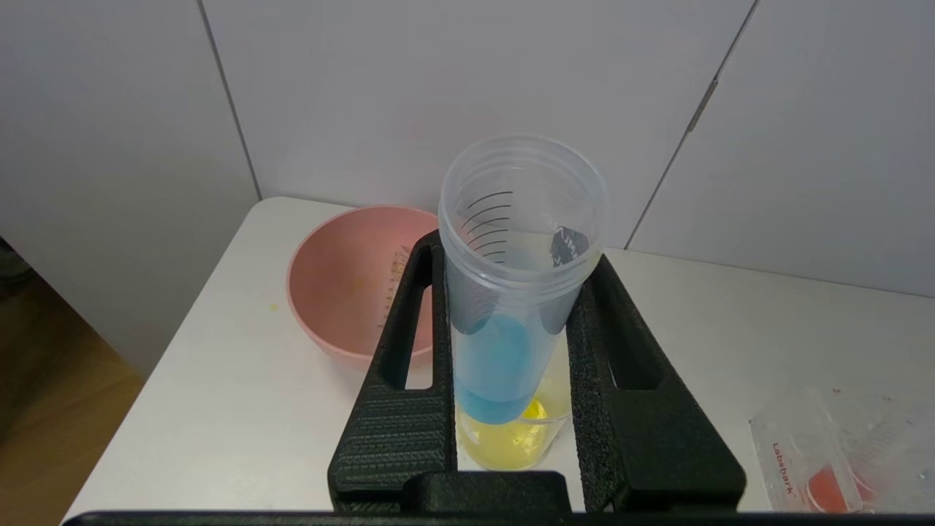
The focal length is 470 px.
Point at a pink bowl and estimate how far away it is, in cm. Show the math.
Location: (345, 254)
Opposite edges: (315, 341), (382, 206)
Span in pixels = √((382 - 315)² + (341 - 206)²) = 151 px
True span ≈ 12.8 cm
Distance = focal length × true span / span in pixels = 470 × 12.8 / 151 = 39.8 cm
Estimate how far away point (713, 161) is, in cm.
41.7
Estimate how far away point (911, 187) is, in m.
0.42
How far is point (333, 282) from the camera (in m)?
0.41
